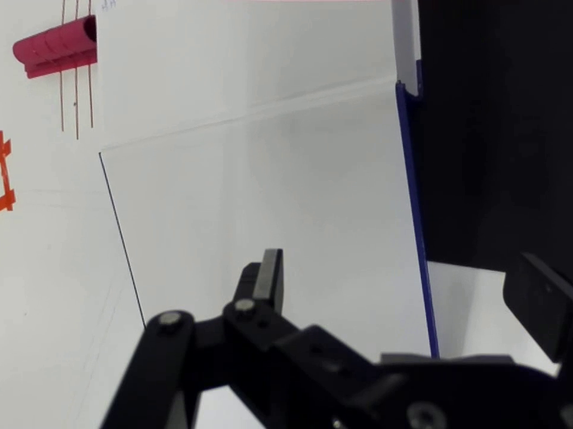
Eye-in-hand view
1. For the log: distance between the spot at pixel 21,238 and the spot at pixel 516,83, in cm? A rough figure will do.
59 centimetres
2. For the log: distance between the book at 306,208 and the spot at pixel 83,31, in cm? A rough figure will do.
30 centimetres
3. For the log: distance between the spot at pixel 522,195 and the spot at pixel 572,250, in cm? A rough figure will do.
3 centimetres
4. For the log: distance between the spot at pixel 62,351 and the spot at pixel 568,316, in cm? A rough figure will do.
54 centimetres
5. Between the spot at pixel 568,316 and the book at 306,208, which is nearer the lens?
the spot at pixel 568,316
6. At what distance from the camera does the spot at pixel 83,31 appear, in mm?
392 millimetres
